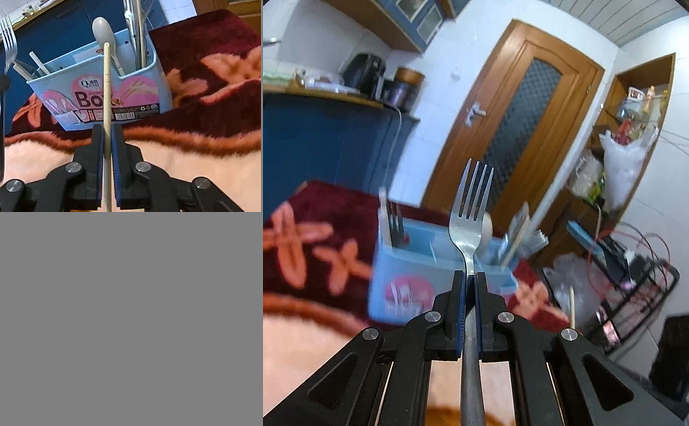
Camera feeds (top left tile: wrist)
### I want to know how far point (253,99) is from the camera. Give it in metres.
~0.195 m.

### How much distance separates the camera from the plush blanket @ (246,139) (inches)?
~6.6 in.

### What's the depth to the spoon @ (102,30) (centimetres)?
~24.8 cm.

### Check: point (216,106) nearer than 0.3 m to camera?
Yes.

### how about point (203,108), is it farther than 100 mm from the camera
Yes.

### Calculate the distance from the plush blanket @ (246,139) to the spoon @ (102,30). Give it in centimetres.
~22.3 cm.

